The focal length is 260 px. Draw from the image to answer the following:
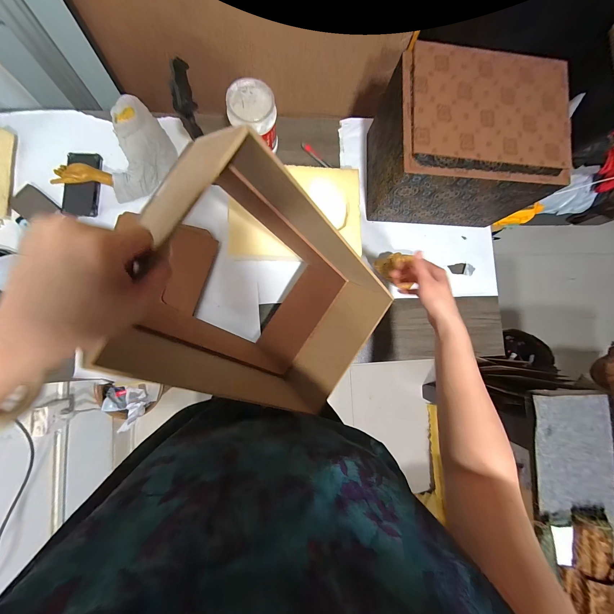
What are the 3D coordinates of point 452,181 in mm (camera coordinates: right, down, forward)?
(299, -258, 530)

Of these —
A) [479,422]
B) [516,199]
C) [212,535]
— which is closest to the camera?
[212,535]

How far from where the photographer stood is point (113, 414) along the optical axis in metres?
1.097

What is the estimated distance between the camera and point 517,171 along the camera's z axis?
519 mm

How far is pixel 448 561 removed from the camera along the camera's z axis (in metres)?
0.182

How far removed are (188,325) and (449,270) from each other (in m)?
0.710

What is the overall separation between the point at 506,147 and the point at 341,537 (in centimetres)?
69.2

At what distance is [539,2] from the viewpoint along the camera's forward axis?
2.889 feet

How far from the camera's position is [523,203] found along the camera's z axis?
1.977ft

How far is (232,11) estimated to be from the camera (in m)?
0.666

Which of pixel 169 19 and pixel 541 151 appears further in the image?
pixel 169 19

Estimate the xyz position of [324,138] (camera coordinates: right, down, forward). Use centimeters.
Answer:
(4.9, -48.1, 73.6)

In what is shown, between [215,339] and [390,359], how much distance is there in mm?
451

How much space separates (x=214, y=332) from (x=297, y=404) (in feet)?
0.884

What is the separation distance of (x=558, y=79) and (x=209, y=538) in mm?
967

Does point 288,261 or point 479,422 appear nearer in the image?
point 479,422

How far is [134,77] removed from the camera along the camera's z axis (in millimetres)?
737

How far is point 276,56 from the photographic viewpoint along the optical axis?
0.731 metres

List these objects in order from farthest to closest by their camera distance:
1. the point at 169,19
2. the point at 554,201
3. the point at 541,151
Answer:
the point at 554,201
the point at 169,19
the point at 541,151

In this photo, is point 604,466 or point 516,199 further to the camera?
point 604,466

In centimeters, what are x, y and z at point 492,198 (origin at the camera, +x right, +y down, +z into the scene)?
(42.4, -24.7, 58.9)

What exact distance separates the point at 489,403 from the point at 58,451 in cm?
123.9

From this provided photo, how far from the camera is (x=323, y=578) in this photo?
16.0 cm
